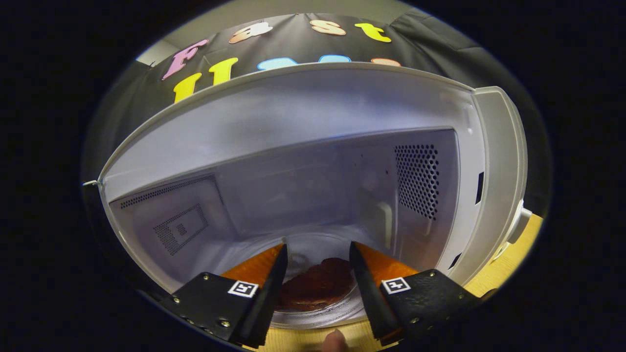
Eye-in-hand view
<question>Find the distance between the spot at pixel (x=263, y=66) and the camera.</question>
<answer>0.397 meters</answer>
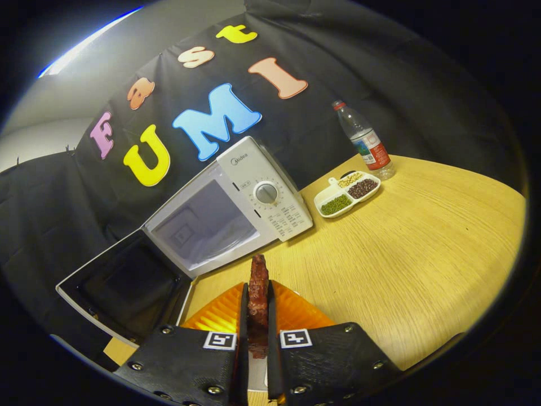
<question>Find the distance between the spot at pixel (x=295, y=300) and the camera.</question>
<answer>0.107 meters</answer>
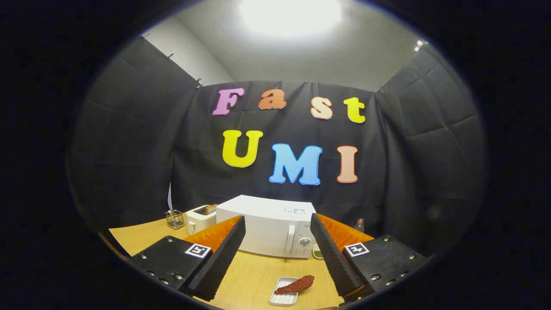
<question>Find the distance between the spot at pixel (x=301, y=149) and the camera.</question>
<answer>0.946 meters</answer>
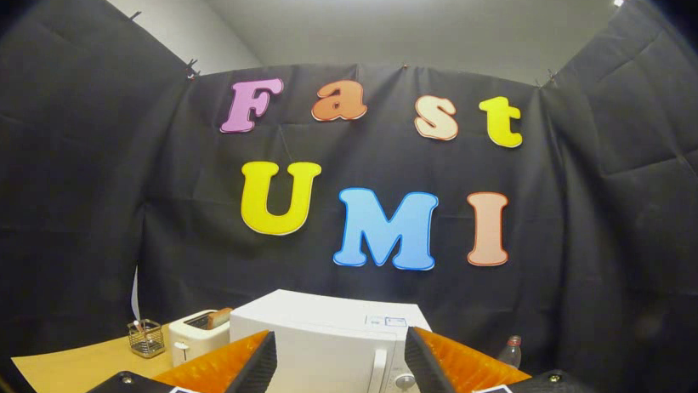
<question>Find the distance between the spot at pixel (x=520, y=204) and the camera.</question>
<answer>0.896 meters</answer>
